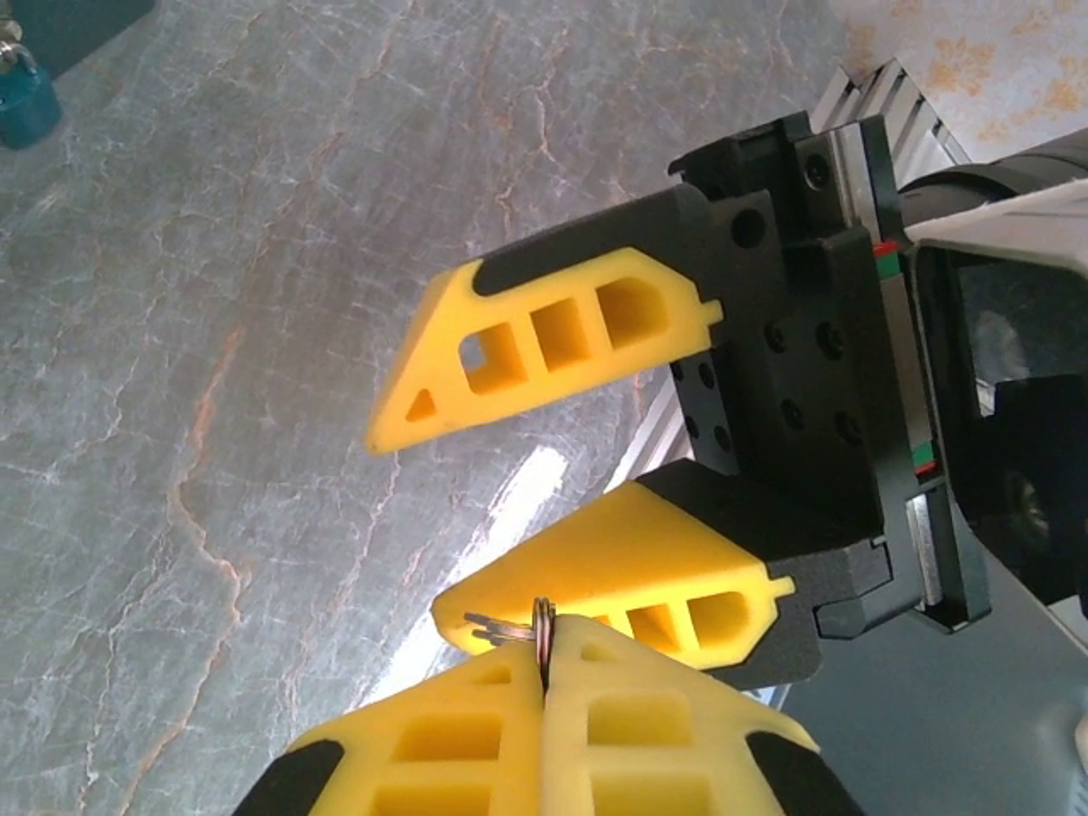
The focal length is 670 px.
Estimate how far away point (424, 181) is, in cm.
34.1
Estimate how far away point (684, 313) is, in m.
0.107
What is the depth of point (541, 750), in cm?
6.2
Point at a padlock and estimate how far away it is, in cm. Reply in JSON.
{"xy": [28, 97], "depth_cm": 24.0}
